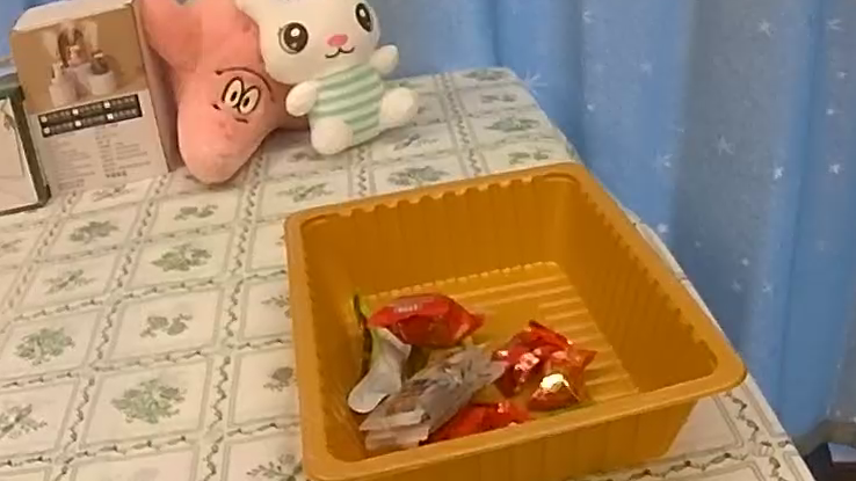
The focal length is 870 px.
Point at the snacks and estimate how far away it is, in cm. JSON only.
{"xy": [464, 373], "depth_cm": 47.7}
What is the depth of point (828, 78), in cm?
102.1
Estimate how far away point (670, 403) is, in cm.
40.6
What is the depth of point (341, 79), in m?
0.796
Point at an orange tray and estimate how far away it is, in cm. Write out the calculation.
Pixel: (679, 304)
Opposite edges: (295, 377), (697, 300)
Size in the image = √((697 − 295)² + (377 − 300)²) = 409 px
Actual size ≈ 22.2 cm
Depth = focal length × actual size / size in the image = 870 × 22.2 / 409 = 47.2 cm
